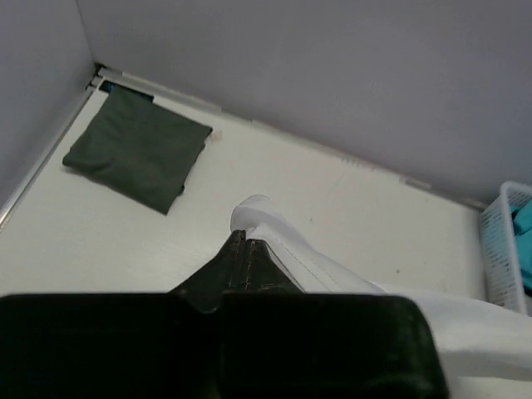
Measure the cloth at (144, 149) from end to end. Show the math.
Physical size ≈ 20.9 cm
Edge pixels: (89, 123), (189, 171)
Apparent size = √((189 - 89)² + (171 - 123)²) = 111 px
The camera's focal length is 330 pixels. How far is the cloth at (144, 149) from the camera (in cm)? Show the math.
Depth = focal length · physical size / apparent size = 330 · 20.9 / 111 = 62.1 cm
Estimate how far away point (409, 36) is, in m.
0.501
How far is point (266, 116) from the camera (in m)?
0.734
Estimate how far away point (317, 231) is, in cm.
65.7
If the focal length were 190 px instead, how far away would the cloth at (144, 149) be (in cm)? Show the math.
Depth = focal length · physical size / apparent size = 190 · 20.9 / 111 = 35.8 cm
